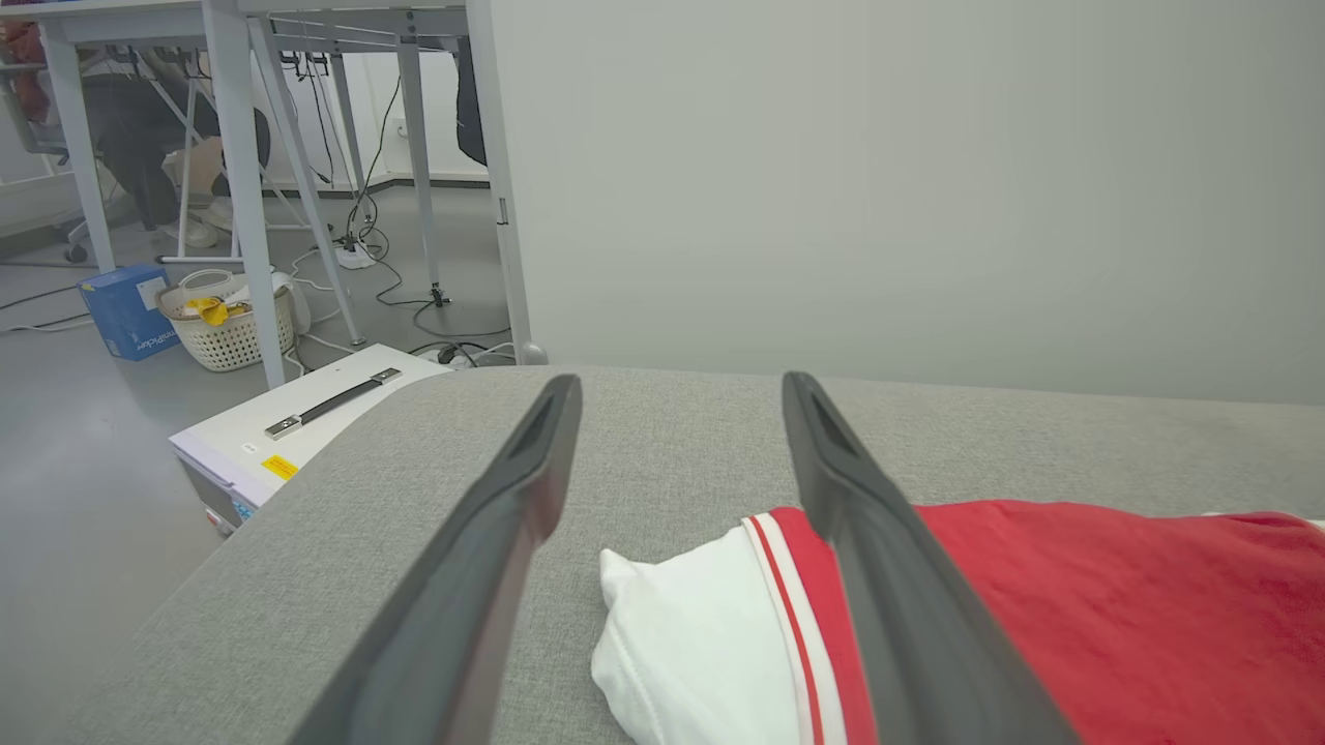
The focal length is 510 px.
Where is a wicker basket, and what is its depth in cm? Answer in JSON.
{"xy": [223, 331], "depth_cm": 99.2}
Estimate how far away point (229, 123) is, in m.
0.73
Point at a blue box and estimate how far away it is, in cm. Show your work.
Pixel: (124, 311)
Endpoints: (118, 269), (145, 357)
Span in the image = √((145 - 118)² + (357 - 269)²) = 92 px
Physical span ≈ 19.8 cm
Distance from the camera = focal length × physical span / span in the image = 510 × 19.8 / 92 = 109.8 cm
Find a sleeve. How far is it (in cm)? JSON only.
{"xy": [695, 642], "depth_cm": 20.0}
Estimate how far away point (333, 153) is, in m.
2.11
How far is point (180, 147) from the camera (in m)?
1.60
